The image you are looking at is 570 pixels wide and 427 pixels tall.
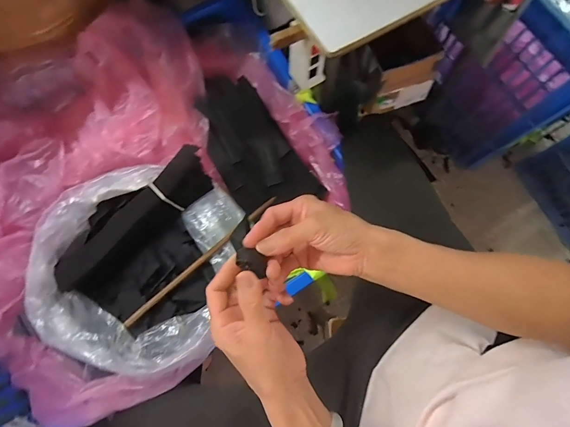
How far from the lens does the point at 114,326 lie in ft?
1.806

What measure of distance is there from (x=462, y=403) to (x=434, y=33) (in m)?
0.923

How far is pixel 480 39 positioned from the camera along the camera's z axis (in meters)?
0.700

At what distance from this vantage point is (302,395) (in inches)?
11.38

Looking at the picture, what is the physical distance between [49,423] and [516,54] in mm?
1165

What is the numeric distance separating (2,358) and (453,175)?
1.244 meters

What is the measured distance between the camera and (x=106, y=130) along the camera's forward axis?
618 mm

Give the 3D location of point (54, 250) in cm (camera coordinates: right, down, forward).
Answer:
(-39.5, 6.4, 54.1)

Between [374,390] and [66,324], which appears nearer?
[374,390]

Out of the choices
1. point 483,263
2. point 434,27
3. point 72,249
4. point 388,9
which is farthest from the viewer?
point 434,27

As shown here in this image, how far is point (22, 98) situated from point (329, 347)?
2.401 feet

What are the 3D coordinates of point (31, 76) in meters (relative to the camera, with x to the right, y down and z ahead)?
(-0.497, -0.269, 0.617)

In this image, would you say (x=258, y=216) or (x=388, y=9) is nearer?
(x=388, y=9)

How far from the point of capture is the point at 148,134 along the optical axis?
2.130 ft

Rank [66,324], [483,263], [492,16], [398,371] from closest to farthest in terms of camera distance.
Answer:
[483,263]
[398,371]
[66,324]
[492,16]

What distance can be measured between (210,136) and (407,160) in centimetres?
39.9

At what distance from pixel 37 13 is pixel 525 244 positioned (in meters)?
1.341

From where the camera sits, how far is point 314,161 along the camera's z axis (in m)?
0.661

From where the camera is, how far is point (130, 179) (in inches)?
24.59

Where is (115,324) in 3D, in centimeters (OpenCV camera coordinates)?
(-29.6, 19.4, 55.4)

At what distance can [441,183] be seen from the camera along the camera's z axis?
1.062 metres

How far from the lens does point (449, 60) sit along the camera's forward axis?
0.926m

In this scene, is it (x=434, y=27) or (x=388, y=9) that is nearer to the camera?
(x=388, y=9)
